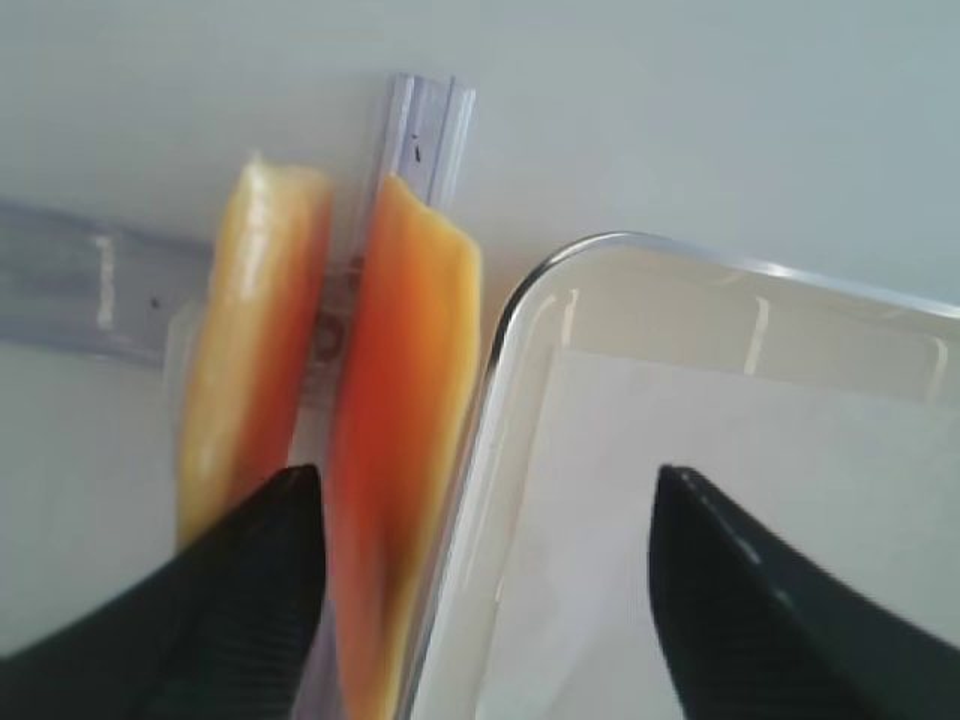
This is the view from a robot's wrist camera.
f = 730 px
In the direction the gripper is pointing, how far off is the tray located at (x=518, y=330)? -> 78 millimetres.
